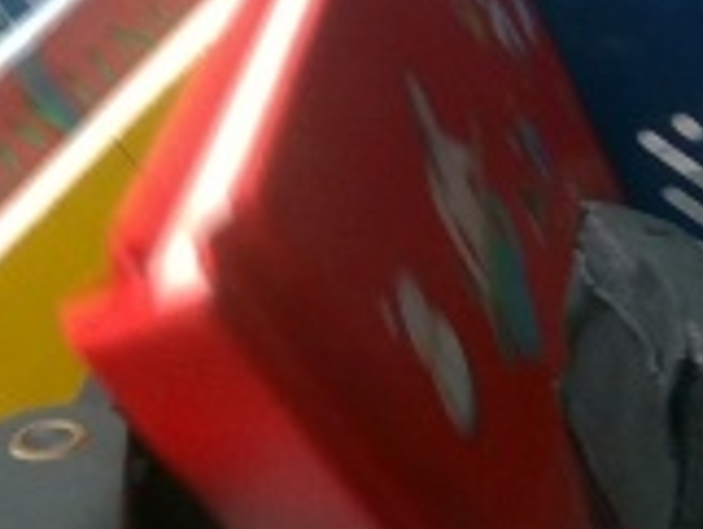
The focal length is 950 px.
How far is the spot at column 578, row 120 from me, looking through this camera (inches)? 9.1 in
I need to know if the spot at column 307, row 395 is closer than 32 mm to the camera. no
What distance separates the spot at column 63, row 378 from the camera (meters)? 0.158 m
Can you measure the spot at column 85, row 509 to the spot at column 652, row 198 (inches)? 8.8 in
